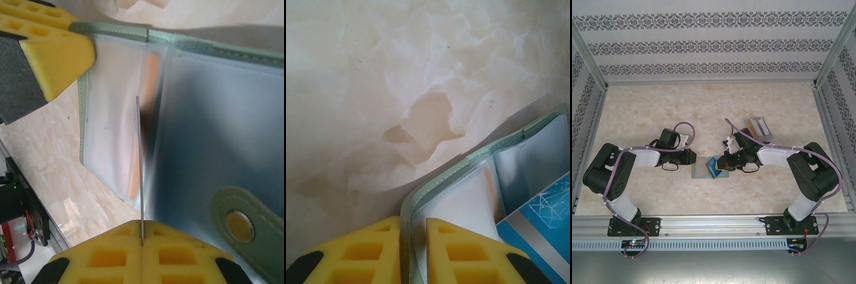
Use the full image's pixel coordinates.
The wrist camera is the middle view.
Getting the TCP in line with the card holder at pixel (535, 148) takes 3 inches right and 0 inches up.
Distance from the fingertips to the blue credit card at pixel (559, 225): 3 inches.
